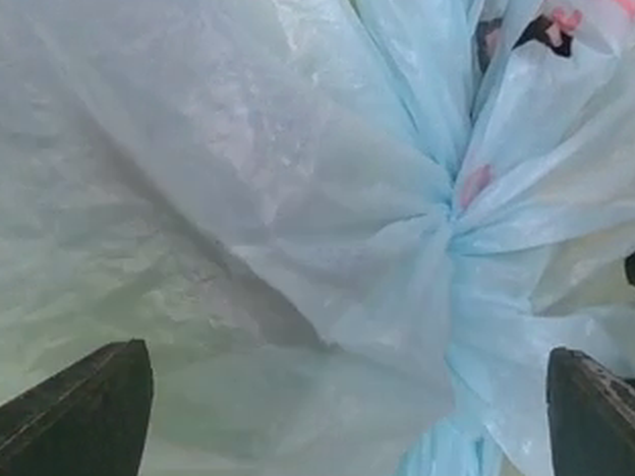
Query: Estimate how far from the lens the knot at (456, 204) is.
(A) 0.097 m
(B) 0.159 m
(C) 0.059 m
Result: (B) 0.159 m
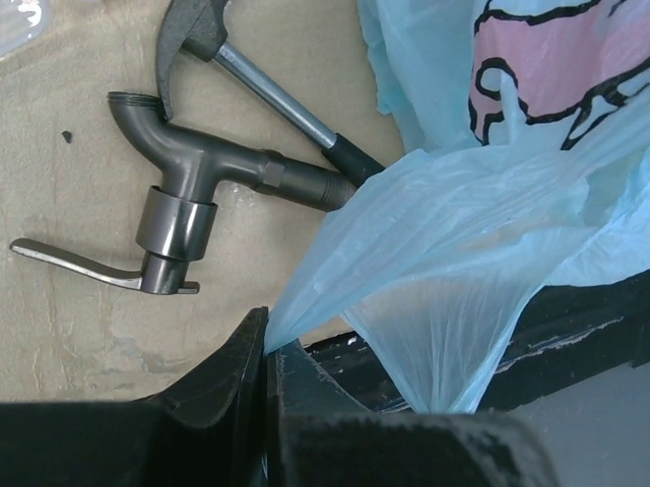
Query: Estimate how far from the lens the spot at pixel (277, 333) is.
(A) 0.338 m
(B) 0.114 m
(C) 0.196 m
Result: (B) 0.114 m
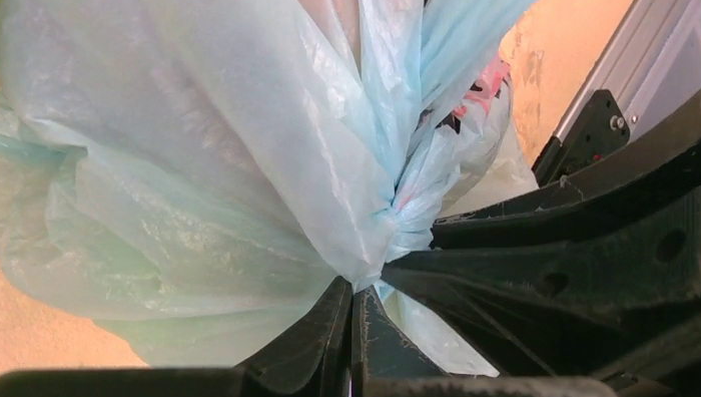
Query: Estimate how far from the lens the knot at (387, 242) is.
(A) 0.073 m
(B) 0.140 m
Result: (B) 0.140 m
